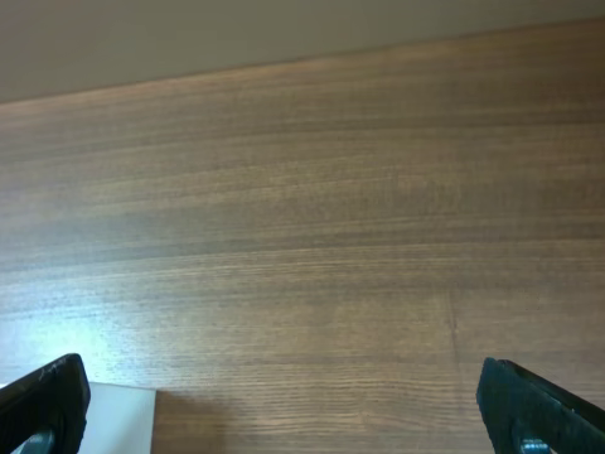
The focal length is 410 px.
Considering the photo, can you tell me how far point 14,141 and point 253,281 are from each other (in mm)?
353

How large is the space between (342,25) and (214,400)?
15.01 inches

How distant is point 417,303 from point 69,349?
308 millimetres

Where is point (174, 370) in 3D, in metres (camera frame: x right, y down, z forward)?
(-0.108, 0.120, 0.341)

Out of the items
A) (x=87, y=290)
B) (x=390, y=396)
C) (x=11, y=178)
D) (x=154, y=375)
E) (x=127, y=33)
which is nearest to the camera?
(x=390, y=396)

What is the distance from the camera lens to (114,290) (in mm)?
379

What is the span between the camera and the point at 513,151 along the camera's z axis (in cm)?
38.9

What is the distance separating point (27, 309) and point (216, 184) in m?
0.22

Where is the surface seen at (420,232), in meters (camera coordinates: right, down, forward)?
(0.105, 0.005, 0.366)

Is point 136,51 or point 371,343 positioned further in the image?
point 136,51

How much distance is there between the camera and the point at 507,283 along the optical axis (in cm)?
33.9

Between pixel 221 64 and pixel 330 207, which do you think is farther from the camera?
pixel 221 64

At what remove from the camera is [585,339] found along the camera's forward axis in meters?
0.31

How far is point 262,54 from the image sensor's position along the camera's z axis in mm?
456

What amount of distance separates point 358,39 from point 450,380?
0.35 m

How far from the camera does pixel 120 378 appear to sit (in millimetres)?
343

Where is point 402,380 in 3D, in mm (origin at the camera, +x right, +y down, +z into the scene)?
(77, 118, 317)

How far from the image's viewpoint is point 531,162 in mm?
382

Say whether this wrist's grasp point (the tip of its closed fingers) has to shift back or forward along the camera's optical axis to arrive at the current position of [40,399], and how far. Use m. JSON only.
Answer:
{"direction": "back", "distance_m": 0.020}

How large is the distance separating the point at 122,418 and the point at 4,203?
0.995 feet

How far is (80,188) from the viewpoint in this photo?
17.09 inches

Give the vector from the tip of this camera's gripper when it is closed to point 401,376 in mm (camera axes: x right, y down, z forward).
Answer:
(79, 81, 223)

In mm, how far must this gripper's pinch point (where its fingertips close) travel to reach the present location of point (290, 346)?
252

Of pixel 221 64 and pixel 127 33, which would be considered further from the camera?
pixel 221 64

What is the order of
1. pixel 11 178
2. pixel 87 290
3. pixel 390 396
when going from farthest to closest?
pixel 11 178
pixel 87 290
pixel 390 396

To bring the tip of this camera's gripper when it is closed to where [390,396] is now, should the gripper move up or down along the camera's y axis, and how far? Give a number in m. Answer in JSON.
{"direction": "down", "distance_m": 0.095}

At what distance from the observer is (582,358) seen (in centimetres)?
30.9
